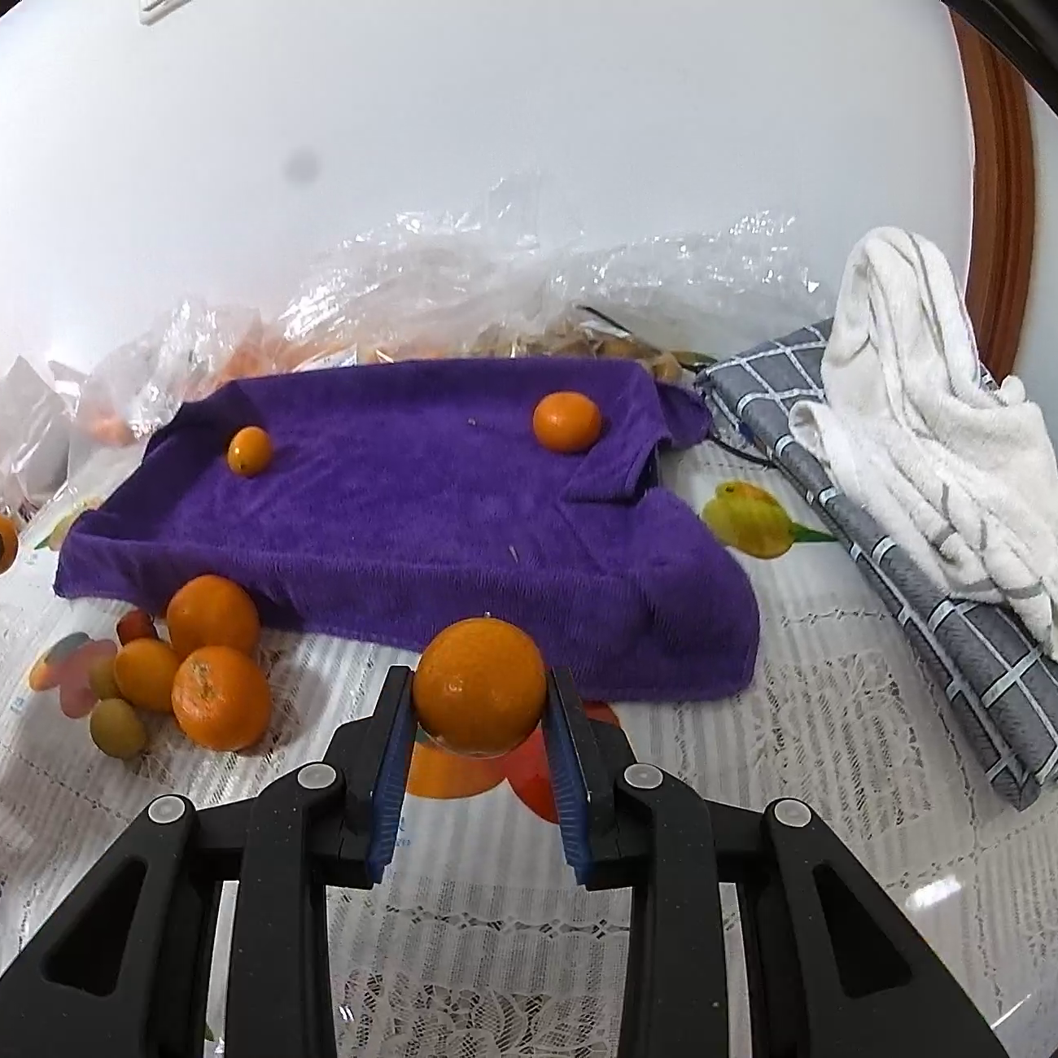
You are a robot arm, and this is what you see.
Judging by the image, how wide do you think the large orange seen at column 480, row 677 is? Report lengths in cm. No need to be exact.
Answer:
About 3 cm
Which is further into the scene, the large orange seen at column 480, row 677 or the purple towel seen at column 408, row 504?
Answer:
The purple towel
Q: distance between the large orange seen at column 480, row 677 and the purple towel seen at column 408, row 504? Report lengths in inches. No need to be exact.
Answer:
About 7 in
